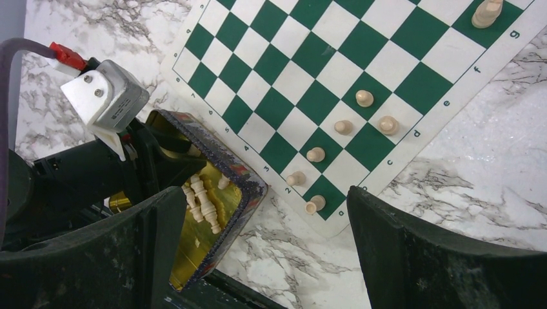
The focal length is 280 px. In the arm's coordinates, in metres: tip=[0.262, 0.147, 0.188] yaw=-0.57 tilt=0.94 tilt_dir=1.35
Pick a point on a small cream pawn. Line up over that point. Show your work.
Small cream pawn: pixel (316, 204)
Where the gripper would land: (339, 171)
Error right in the picture ≈ -0.023 m
Error up in the picture ≈ -0.035 m
Picture right, in the arm's axes = (cos(yaw), sin(yaw)) = (cos(-0.57), sin(-0.57)) = (0.842, -0.540)
Picture up, in the arm's axes = (-sin(yaw), cos(yaw)) = (0.540, 0.842)
Move = error right × picture right + error up × picture up = -0.023 × (0.842, -0.540) + (-0.035) × (0.540, 0.842) = (-0.038, -0.017) m
Goal = tip + move = (0.262, 0.147) + (-0.038, -0.017) = (0.224, 0.130) m
Distance to move = √((-0.038)² + (-0.017)²) = 0.042 m
Lined up before the move (within 0.02 m)? 0.042 ≥ 0.02, so no
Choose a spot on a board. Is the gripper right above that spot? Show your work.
Board: pixel (270, 62)
Where the gripper would land: (339, 171)
Error right in the picture ≈ -0.079 m
Error up in the picture ≈ 0.129 m
Picture right, in the arm's axes = (cos(yaw), sin(yaw)) = (cos(-0.57), sin(-0.57)) = (0.842, -0.540)
Picture up, in the arm's axes = (-sin(yaw), cos(yaw)) = (0.540, 0.842)
Move = error right × picture right + error up × picture up = -0.079 × (0.842, -0.540) + 0.129 × (0.540, 0.842) = (0.003, 0.151) m
Goal = tip + move = (0.262, 0.147) + (0.003, 0.151) = (0.265, 0.298) m
Distance to move = √(0.003² + 0.151²) = 0.151 m
Lined up (within 0.02 m)? 0.151 ≥ 0.02, so no
